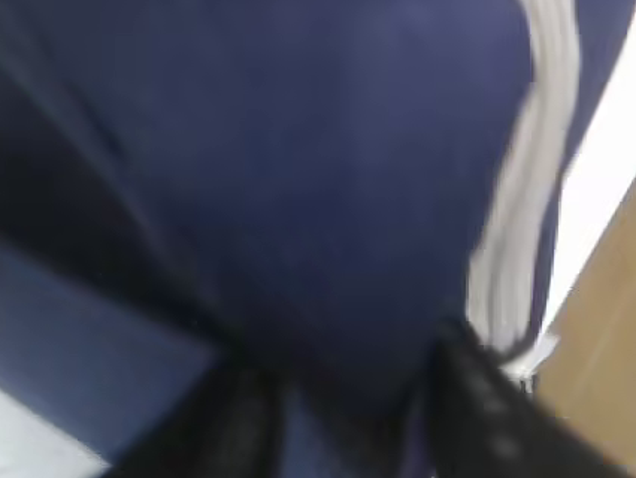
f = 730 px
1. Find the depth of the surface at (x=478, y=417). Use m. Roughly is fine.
About 0.09m.
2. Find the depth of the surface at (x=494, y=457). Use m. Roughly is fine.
About 0.08m.
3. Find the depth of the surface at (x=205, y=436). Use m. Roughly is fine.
About 0.08m.
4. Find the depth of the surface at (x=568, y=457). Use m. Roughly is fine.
About 0.08m.
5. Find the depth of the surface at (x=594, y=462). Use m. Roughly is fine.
About 0.08m.
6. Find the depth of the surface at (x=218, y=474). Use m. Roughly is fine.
About 0.08m.
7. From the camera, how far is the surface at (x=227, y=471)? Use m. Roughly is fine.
About 0.08m.
